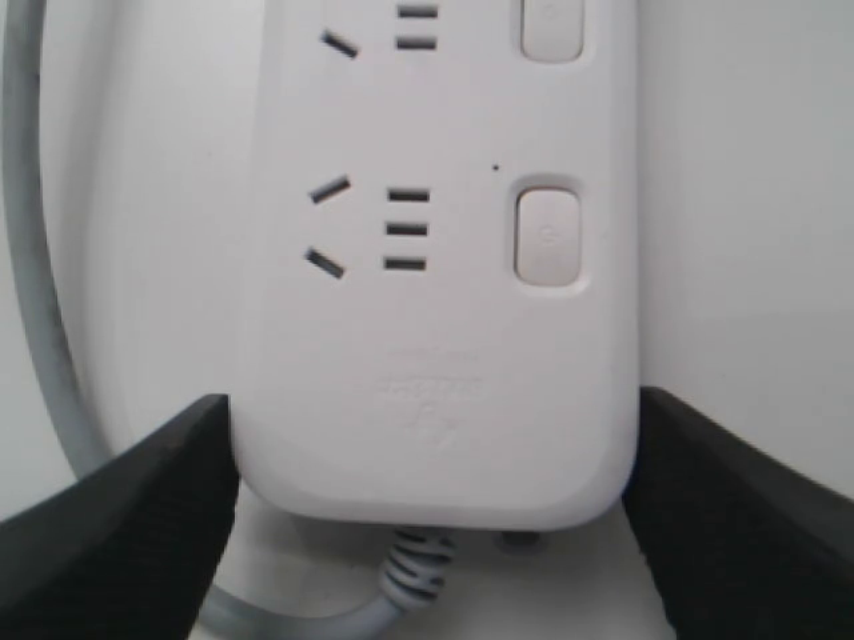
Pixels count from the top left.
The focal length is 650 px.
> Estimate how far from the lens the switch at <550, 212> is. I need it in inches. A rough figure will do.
4 inches
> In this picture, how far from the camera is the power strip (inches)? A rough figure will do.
4 inches
